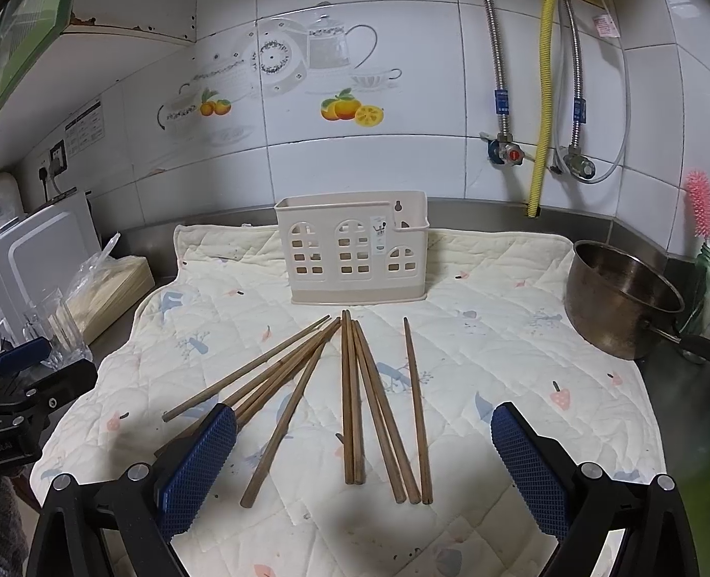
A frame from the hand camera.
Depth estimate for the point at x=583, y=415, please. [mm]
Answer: 228 mm
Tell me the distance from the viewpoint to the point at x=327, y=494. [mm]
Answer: 199 mm
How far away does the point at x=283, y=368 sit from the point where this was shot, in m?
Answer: 0.323 m
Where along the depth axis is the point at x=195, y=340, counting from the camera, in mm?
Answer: 385 mm
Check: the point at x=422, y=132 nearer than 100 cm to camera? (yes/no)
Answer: Yes
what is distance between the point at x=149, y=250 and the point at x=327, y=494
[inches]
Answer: 24.8 in
